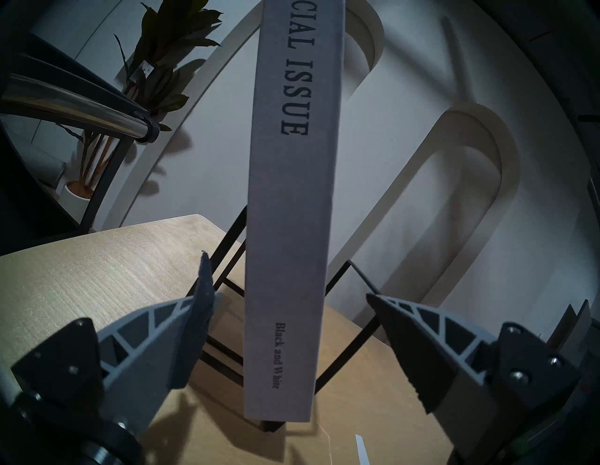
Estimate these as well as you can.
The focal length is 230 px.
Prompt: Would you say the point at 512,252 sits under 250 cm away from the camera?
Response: Yes

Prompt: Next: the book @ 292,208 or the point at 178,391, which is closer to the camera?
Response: The book @ 292,208

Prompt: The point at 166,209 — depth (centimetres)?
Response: 150 cm

